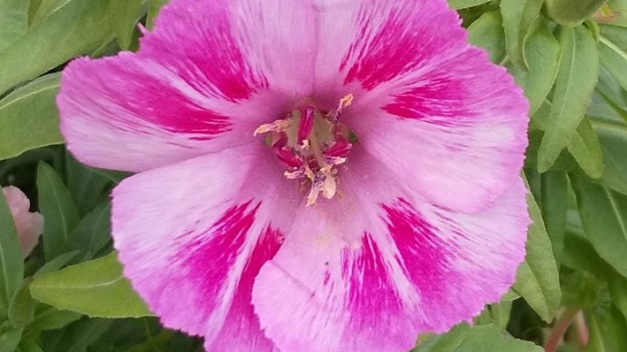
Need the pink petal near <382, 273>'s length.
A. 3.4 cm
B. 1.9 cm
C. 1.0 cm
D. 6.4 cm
A
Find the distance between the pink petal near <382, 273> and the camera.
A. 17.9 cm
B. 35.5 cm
A
